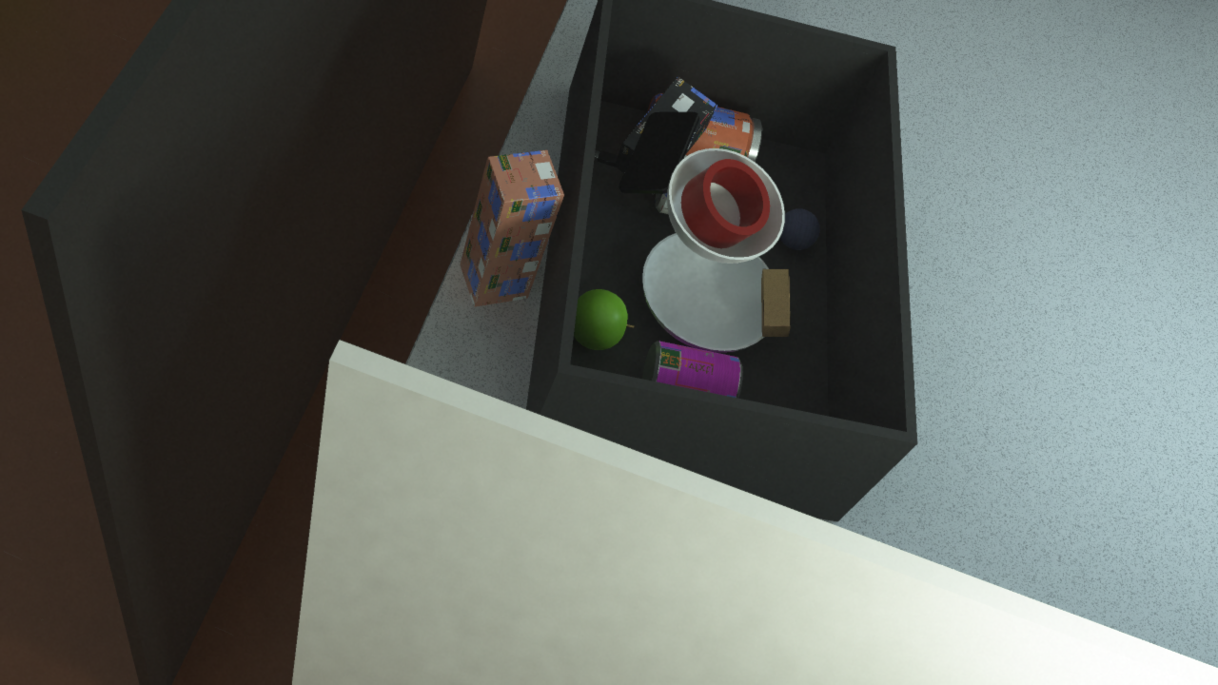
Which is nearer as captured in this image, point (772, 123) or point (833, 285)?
point (833, 285)

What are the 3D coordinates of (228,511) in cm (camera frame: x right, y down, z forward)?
(-62.2, 27.6, 205.4)

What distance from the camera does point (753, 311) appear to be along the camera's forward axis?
1.65 m

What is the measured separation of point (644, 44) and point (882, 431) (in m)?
0.65

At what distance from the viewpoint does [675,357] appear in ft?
4.96

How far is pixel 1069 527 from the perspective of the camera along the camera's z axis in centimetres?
162.1

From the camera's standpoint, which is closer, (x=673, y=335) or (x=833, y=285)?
(x=673, y=335)

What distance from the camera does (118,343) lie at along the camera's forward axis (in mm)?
1189

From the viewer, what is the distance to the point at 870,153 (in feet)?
5.44

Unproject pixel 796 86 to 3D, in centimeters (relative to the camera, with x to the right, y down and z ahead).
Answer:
(26.0, -35.5, 173.9)

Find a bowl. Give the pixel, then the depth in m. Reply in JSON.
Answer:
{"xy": [704, 297], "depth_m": 1.657}

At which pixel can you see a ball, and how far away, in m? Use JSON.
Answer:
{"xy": [799, 229], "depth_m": 1.697}

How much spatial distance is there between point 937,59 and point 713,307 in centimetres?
67.8

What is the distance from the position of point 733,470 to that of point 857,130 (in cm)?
55.6

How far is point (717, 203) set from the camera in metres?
1.56

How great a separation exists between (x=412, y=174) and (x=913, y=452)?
1.43 metres

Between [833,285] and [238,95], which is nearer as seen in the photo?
[238,95]

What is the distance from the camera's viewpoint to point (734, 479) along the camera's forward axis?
1.47 m

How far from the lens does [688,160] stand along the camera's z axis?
1506mm
